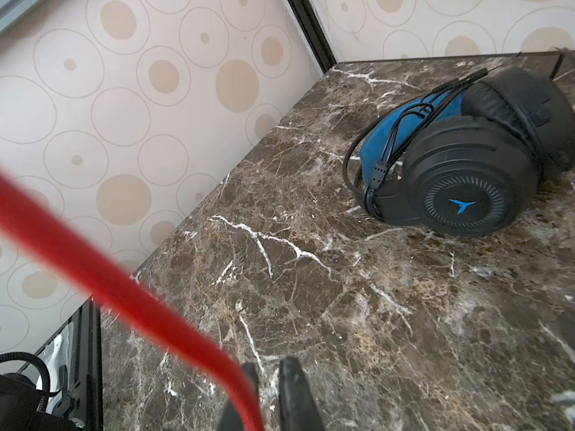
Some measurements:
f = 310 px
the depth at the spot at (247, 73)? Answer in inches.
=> 26.5 inches
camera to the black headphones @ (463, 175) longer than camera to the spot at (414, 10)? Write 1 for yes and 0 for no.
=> 0
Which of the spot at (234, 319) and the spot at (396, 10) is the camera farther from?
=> The spot at (396, 10)
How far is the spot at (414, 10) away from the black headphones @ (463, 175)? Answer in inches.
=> 15.6 inches
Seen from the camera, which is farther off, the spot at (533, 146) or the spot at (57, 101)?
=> The spot at (57, 101)
